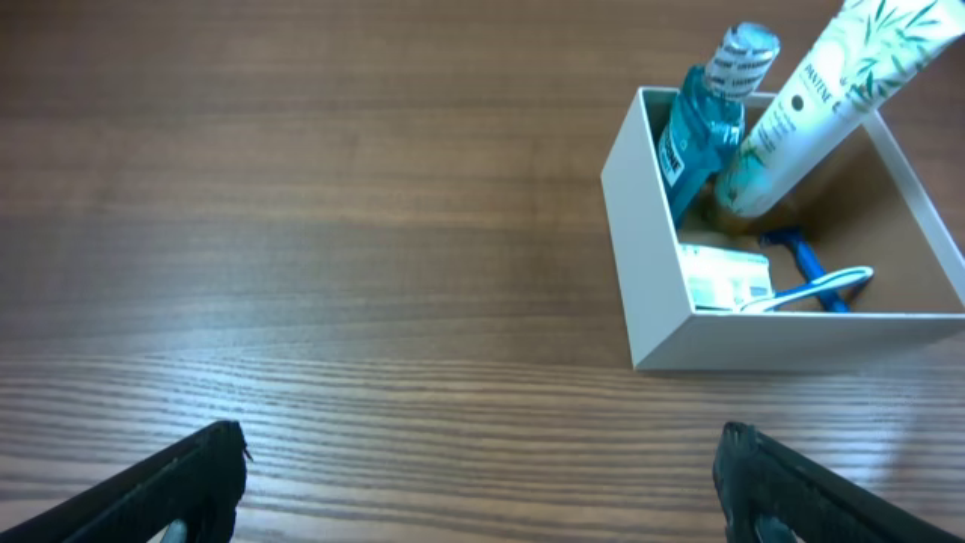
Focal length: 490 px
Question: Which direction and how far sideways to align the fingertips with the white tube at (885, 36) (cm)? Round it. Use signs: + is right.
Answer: +23

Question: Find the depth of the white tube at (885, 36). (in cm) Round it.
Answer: 27

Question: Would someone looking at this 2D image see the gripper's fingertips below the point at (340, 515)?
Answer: no

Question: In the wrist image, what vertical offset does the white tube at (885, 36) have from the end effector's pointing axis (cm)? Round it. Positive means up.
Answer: +7

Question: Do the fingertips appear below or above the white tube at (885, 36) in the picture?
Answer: below

